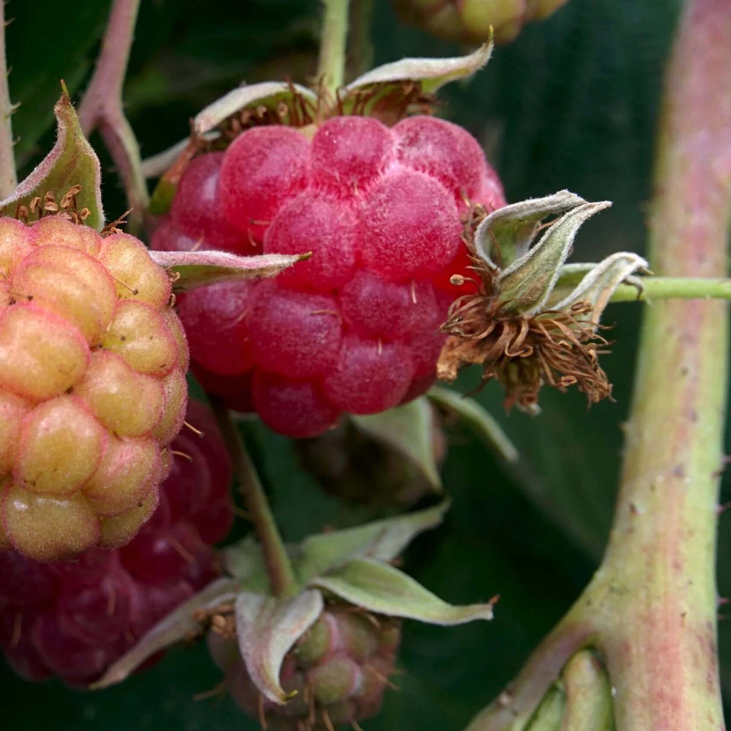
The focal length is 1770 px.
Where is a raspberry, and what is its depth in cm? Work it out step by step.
Position in the image: (40, 386)
Edges: (40, 222), (40, 558)
Span in pixels = 558 − 222 = 336 px
True span ≈ 1.7 cm
Distance = focal length × true span / span in pixels = 1770 × 1.7 / 336 = 9.0 cm
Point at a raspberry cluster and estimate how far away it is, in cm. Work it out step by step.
Position in the image: (347, 272)
Edges: (230, 403), (430, 119)
Span in pixels = √((430 − 230)² + (403 − 119)²) = 347 px
True span ≈ 2.1 cm
Distance = focal length × true span / span in pixels = 1770 × 2.1 / 347 = 10.7 cm
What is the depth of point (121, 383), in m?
0.087
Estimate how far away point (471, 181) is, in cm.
10.5
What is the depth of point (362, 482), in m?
0.138
